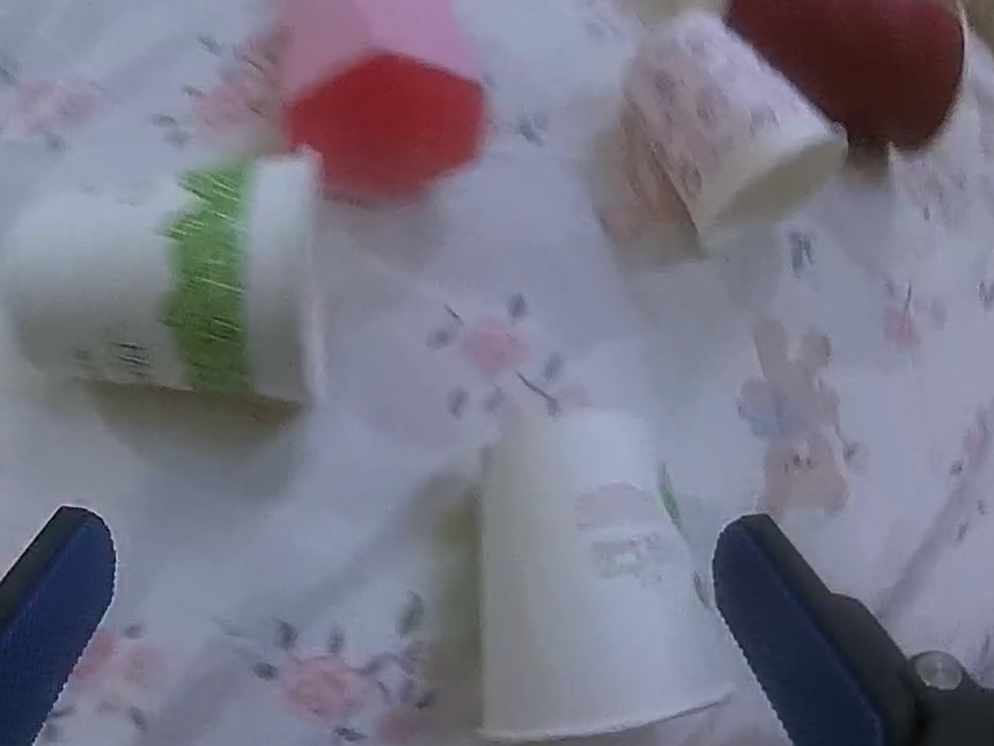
### Would moving the pink-patterned cup at (738, 137) leftward in the camera view bring it horizontally closer to the small printed cup at (178, 284)?
Yes.

### Panning a tight window horizontally from the pink-patterned cup at (738, 137) toward the small printed cup at (178, 284): is that a pan to the right or left?
Left.

